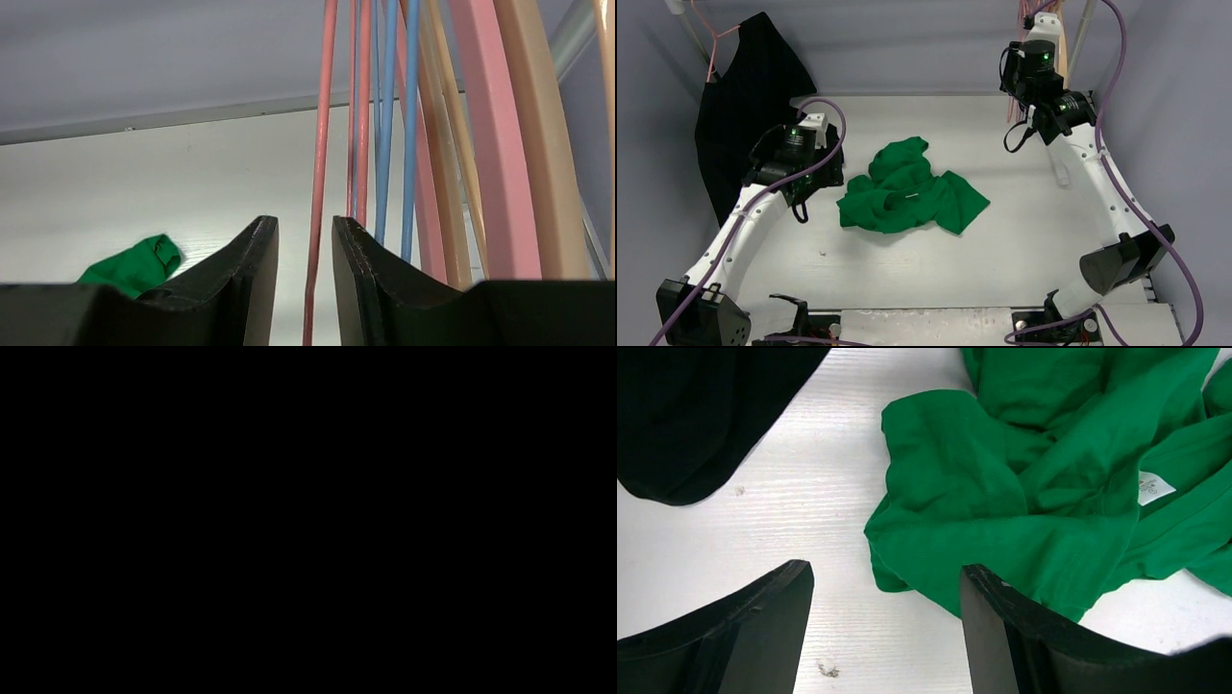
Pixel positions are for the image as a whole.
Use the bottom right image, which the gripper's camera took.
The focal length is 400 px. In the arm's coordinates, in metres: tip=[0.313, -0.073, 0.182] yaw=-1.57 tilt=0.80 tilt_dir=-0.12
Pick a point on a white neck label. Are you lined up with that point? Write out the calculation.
White neck label: pixel (1156, 487)
Spot straight below the gripper: (868, 534)
Error right in the image ≈ 0.204 m
Error up in the image ≈ 0.033 m
Image right, in the arm's axes = (cos(yaw), sin(yaw)) = (cos(-1.57), sin(-1.57)) = (0.001, -1.000)
Image up, in the arm's axes = (-sin(yaw), cos(yaw)) = (1.000, 0.001)
Move = error right · image right + error up · image up = 0.204 · (0.001, -1.000) + 0.033 · (1.000, 0.001) = (0.033, -0.204) m
New position = tip + move = (0.313, -0.073) + (0.033, -0.204) = (0.346, -0.277) m
Length of the move = √(0.033² + (-0.204)²) = 0.207 m
Lined up (within 0.02 m)? 0.207 ≥ 0.02, so no
